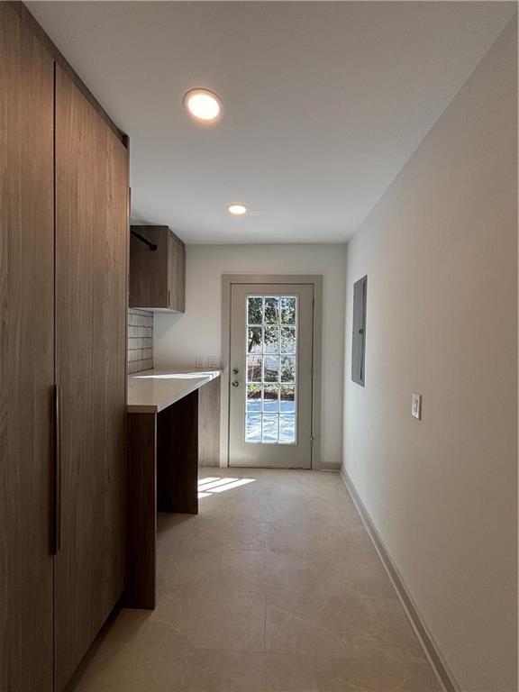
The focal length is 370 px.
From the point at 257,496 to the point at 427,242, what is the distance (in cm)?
236

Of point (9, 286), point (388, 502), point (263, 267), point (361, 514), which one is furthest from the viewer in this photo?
point (263, 267)

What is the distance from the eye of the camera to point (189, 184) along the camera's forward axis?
7.38ft

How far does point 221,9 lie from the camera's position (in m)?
1.05

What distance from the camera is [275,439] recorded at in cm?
374

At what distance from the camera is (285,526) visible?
2576 mm

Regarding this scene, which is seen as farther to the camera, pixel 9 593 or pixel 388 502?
pixel 388 502

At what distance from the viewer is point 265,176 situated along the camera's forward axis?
211 centimetres

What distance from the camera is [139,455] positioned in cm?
176

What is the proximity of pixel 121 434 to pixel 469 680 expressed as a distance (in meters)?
1.58

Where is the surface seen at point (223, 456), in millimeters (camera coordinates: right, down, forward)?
(-362, 1123, 3748)

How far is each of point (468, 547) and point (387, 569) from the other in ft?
3.24

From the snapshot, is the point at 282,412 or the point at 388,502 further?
the point at 282,412

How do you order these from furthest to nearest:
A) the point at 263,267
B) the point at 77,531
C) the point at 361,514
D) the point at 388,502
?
the point at 263,267, the point at 361,514, the point at 388,502, the point at 77,531

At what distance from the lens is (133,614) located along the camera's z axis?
1.74 m

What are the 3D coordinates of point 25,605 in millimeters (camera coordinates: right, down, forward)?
(-670, 745, 1056)

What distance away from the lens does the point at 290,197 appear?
2.44 m

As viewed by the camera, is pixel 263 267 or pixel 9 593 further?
pixel 263 267

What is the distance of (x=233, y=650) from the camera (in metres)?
1.54

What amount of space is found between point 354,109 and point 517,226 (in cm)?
84

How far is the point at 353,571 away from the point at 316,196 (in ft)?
7.50

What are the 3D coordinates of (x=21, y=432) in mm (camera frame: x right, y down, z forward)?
(-662, 239, 1023)

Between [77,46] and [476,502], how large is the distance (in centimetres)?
198
